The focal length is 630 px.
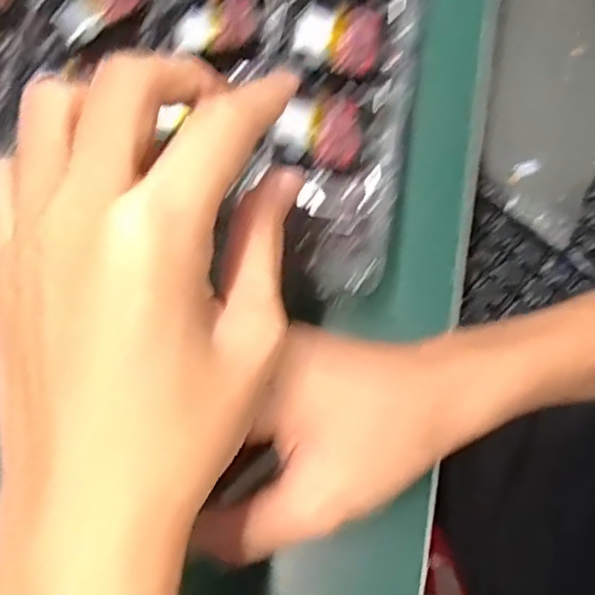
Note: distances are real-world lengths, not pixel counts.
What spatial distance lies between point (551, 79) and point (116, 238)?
117.9cm

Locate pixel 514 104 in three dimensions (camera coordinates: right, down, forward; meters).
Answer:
(0.409, -0.364, 1.165)

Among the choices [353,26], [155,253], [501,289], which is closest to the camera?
[155,253]

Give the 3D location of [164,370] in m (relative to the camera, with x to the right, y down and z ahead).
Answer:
(-0.035, 0.020, 0.170)

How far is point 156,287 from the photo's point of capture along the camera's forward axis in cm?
16.7

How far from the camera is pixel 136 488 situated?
0.563ft

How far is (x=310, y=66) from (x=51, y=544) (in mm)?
211

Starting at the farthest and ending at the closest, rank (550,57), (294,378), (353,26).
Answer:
1. (550,57)
2. (353,26)
3. (294,378)

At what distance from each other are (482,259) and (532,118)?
34.5 centimetres

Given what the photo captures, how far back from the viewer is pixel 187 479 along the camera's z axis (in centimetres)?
17.2

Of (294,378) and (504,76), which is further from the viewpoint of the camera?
(504,76)

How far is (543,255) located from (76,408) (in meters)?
0.96

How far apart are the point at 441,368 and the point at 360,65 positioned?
0.14 m

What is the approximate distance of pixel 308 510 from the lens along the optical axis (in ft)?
0.77

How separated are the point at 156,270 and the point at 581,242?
100.9 centimetres

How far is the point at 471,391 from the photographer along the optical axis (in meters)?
0.27

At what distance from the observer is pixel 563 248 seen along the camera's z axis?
1.04 metres

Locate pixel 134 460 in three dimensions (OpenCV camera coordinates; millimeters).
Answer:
(-44, 44, 172)

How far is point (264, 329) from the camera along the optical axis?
0.20 metres

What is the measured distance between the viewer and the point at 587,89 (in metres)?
1.15

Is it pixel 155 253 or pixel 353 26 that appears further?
pixel 353 26

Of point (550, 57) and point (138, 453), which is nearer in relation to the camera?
point (138, 453)

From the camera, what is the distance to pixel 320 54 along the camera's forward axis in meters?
0.28
